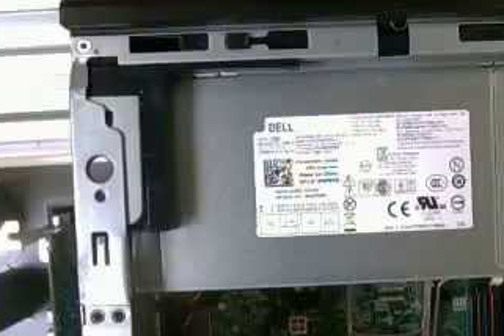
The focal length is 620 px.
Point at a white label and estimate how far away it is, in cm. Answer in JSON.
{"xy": [366, 171], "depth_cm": 22.3}
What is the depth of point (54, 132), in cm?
37.5
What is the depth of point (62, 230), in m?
0.310
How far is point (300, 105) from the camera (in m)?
0.221
